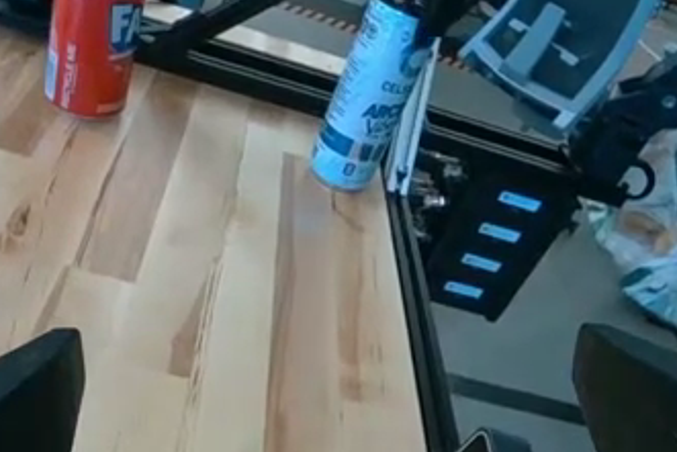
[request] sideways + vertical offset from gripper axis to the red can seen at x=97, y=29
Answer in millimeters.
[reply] Left: 139 millimeters; up: 40 millimeters.
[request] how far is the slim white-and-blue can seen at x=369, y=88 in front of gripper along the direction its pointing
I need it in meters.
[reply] 0.433 meters.
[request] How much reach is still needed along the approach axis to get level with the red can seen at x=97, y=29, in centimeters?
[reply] 41.9 centimeters.
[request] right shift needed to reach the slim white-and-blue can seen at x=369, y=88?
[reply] Yes.
